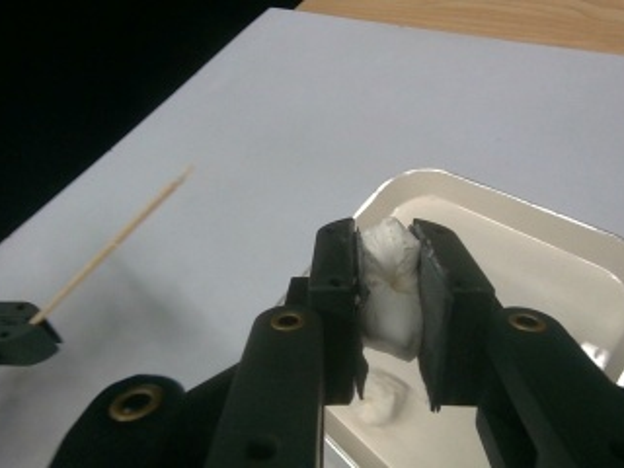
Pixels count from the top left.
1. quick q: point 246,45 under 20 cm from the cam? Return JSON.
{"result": false}
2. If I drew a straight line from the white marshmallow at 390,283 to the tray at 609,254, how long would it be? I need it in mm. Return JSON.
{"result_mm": 153}
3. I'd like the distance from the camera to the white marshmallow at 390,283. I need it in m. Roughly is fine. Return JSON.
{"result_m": 0.09}
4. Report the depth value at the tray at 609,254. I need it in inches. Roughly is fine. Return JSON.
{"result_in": 7}
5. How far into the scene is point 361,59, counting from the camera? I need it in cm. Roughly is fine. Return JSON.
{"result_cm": 37}
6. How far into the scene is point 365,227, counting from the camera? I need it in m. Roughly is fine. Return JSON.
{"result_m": 0.25}
